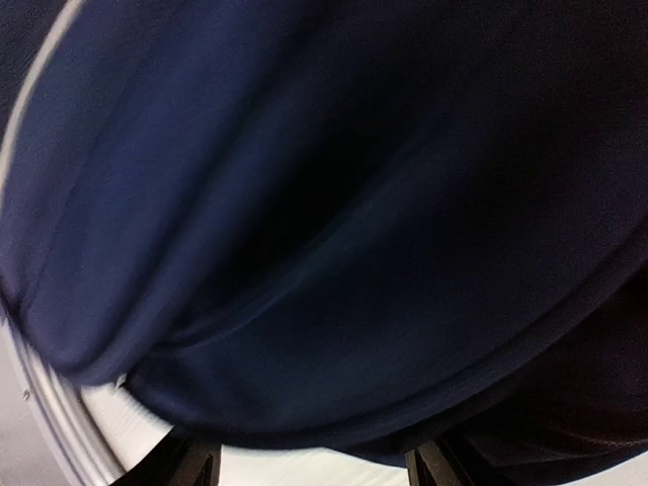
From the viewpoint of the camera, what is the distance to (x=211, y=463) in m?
0.07

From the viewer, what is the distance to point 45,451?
0.765ft

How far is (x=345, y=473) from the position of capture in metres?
0.14

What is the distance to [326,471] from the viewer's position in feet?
0.45

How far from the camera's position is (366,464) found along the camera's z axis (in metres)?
0.13

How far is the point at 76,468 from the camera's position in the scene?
20.5 cm

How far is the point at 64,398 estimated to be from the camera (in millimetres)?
213

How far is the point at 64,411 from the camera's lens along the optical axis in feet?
0.69

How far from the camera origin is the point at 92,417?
0.21 meters
